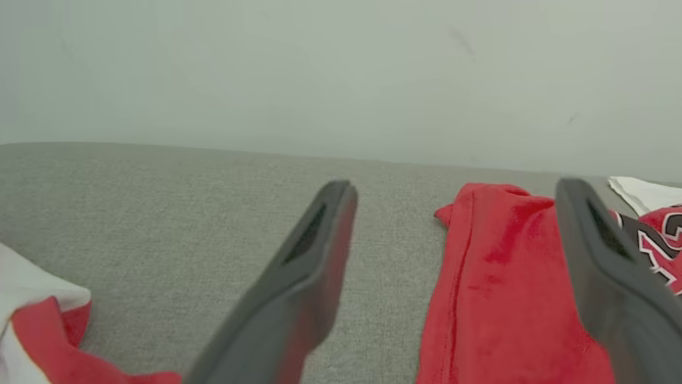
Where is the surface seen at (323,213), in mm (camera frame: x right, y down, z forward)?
(-3, 4, 99)

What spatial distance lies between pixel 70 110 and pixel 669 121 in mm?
714

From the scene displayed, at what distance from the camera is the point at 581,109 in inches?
22.94

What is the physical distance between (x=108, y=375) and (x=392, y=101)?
440 mm

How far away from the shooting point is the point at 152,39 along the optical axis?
559mm

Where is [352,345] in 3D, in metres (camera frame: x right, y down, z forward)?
(0.007, 0.073, 0.256)

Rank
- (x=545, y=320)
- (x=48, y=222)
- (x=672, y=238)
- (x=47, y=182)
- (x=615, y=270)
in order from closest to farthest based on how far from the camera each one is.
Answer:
(x=615, y=270) < (x=545, y=320) < (x=672, y=238) < (x=48, y=222) < (x=47, y=182)

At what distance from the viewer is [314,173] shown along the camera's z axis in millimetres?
418

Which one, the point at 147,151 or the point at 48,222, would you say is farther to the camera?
the point at 147,151

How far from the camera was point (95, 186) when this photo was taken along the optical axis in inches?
15.08

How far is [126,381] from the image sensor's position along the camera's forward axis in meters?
0.21

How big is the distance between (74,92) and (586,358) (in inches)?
22.51

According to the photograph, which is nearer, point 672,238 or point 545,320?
point 545,320

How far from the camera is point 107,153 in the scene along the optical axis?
0.44 m

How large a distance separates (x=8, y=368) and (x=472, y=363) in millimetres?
174

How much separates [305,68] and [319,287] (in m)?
0.51

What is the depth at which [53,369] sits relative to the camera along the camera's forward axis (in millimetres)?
198

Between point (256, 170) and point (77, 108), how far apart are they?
0.974 feet

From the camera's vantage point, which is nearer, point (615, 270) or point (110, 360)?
point (615, 270)

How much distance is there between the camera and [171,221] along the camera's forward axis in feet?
1.13

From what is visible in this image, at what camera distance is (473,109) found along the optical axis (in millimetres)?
589

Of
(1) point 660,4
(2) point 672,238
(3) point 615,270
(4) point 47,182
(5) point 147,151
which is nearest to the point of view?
(3) point 615,270

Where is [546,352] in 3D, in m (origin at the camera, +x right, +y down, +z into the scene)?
(0.095, 0.076, 0.235)
